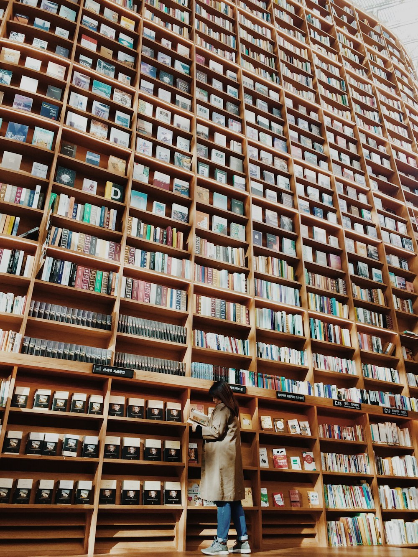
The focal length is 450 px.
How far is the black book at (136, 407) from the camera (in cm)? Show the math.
Edges: (135, 398), (136, 418)
Actual size ≈ 16.5 cm
Size in pixels = sqrt((136 - 135)^2 + (418 - 398)^2) = 20 px
Depth = focal length * actual size / size in pixels = 450 * 16.5 / 20 = 371.2 cm
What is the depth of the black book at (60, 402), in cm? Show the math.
Edges: (61, 390), (58, 411)
Actual size ≈ 15.6 cm
Size in pixels = sqrt((61 - 58)^2 + (411 - 390)^2) = 21 px
Depth = focal length * actual size / size in pixels = 450 * 15.6 / 21 = 334.3 cm
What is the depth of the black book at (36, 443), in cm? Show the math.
Edges: (34, 432), (34, 454)
Actual size ≈ 16.0 cm
Size in pixels = 454 - 432 = 22 px
Depth = focal length * actual size / size in pixels = 450 * 16.0 / 22 = 327.3 cm
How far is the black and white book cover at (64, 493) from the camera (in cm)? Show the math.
Edges: (64, 480), (64, 504)
Actual size ≈ 16.8 cm
Size in pixels = 504 - 480 = 24 px
Depth = focal length * actual size / size in pixels = 450 * 16.8 / 24 = 315.0 cm
